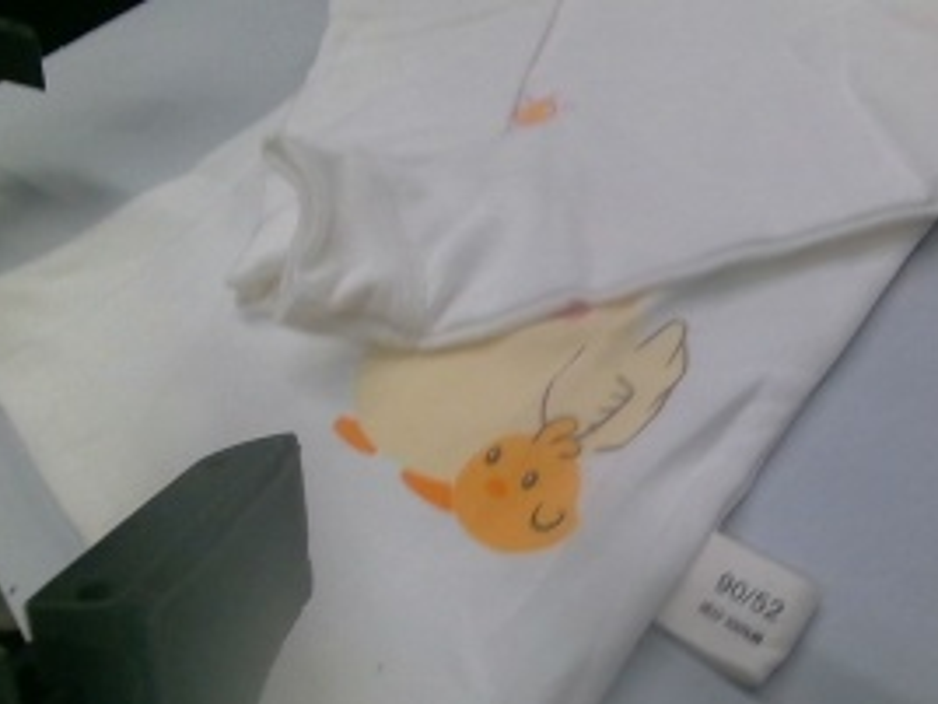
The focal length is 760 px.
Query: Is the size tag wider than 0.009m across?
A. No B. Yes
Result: B
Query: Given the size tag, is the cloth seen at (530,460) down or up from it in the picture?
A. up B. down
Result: A
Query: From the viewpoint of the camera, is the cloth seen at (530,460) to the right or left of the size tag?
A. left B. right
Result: A
